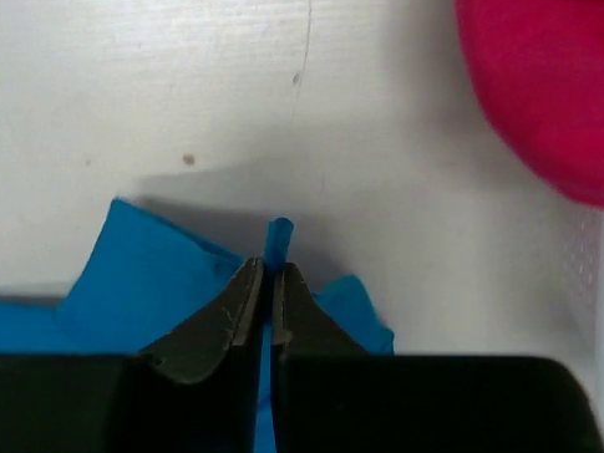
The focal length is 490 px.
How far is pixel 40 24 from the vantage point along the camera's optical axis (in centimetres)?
24.5

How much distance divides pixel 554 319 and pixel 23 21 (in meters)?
0.354

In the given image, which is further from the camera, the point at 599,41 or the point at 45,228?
the point at 45,228

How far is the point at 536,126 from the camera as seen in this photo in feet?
0.544

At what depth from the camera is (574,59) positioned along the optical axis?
0.157 metres

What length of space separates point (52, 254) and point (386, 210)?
19.7 centimetres

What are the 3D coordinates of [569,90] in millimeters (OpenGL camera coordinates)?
(87, 44, -159)

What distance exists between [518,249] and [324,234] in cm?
11.9

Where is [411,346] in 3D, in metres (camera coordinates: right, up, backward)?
(0.070, -0.076, -0.313)

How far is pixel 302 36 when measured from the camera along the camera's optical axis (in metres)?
0.254

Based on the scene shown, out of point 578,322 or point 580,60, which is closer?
point 580,60

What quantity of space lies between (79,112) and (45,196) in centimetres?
5.2

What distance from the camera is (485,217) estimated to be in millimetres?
290

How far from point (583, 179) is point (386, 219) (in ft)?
0.431

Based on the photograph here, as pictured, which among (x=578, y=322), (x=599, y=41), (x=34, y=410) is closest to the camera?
(x=34, y=410)

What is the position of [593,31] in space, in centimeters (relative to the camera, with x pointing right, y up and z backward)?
(9.2, 6.2, -15.4)

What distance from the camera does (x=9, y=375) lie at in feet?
0.110

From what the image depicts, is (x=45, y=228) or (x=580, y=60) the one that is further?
(x=45, y=228)

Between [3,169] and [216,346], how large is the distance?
0.243m

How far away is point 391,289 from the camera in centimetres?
30.0

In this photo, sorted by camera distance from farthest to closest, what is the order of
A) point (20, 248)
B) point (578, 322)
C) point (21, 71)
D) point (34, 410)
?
point (578, 322) → point (20, 248) → point (21, 71) → point (34, 410)

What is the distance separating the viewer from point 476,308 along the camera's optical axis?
12.10 inches

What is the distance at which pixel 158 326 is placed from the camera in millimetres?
222
